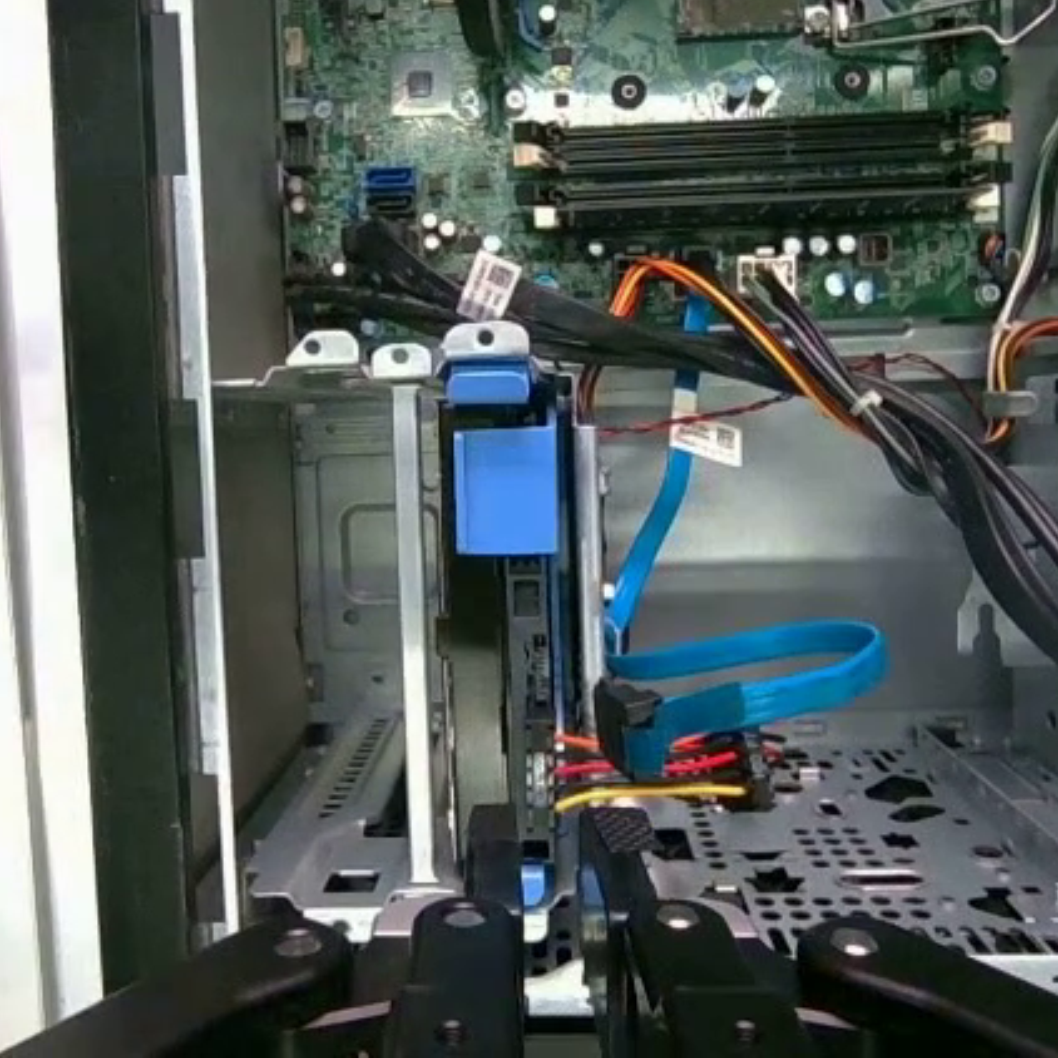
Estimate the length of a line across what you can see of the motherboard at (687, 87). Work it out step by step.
Real span ≈ 24.5 cm
Opposite edges: (284, 87), (1004, 87)
Apparent span = 1004 - 284 = 720 px
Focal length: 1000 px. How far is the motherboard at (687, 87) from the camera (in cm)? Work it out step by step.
Distance from the camera = focal length * real span / apparent span = 1000 * 24.5 / 720 = 34.0 cm
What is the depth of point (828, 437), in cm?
35.9
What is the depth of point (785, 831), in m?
0.286
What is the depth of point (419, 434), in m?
0.212
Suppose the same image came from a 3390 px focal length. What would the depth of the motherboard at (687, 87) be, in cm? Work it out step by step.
Distance from the camera = focal length * real span / apparent span = 3390 * 24.5 / 720 = 115.4 cm
